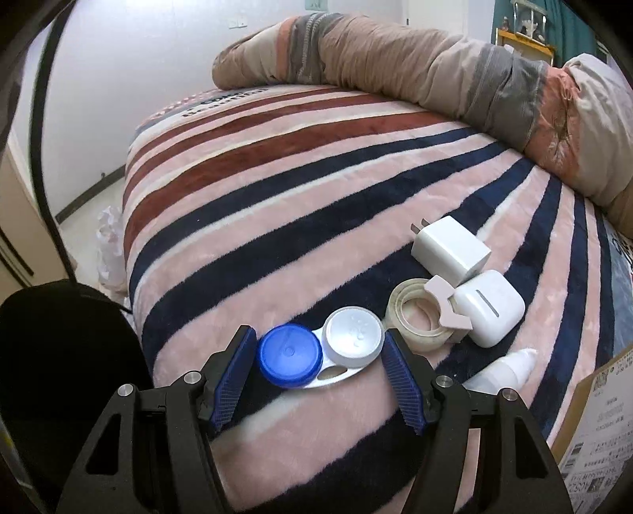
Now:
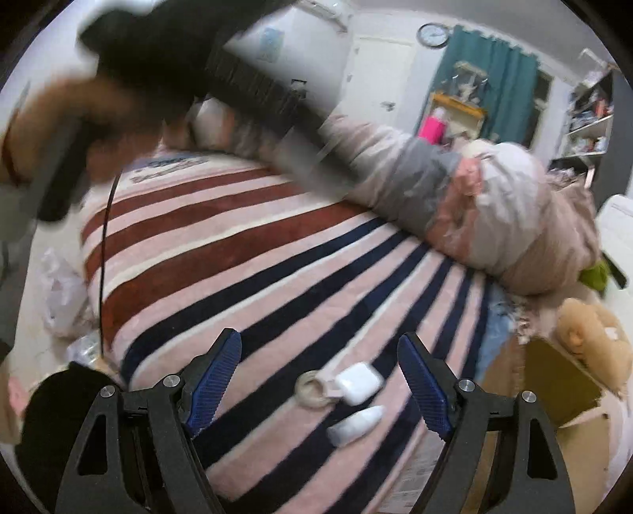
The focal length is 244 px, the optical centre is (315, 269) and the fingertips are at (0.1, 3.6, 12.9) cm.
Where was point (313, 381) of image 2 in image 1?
[417, 299]
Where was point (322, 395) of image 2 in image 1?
[436, 325]
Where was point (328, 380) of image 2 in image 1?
[446, 297]
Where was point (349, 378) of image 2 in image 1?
[482, 294]
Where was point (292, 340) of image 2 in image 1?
[382, 231]
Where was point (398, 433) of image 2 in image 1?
[544, 403]
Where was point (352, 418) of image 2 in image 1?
[493, 371]
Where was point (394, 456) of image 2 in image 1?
[543, 438]
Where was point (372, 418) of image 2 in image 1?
[523, 372]
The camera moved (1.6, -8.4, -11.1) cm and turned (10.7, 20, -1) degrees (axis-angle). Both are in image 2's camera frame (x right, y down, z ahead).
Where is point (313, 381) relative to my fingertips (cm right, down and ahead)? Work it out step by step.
Same point in image 1: (417, 299)
Lens distortion: too large to triangulate
Depth by eye ~ 26.0 cm
Right of the camera ~ -0.3 cm
Down from the camera ~ 12.8 cm
Offset = (right, down, depth) - fingertips = (-0.3, 12.8, 26.0) - (0.1, 3.6, 12.9) = (-0.4, 9.2, 13.1) cm
Between the fingers? no
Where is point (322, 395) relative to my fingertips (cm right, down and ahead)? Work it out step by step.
Same point in image 1: (436, 325)
Lens distortion: too large to triangulate
Depth by eye ~ 24.8 cm
Right of the camera ~ 0.7 cm
Down from the camera ~ 14.1 cm
Offset = (right, down, depth) - fingertips = (0.7, 14.1, 24.8) - (0.1, 3.6, 12.9) = (0.6, 10.5, 11.9) cm
Between the fingers? no
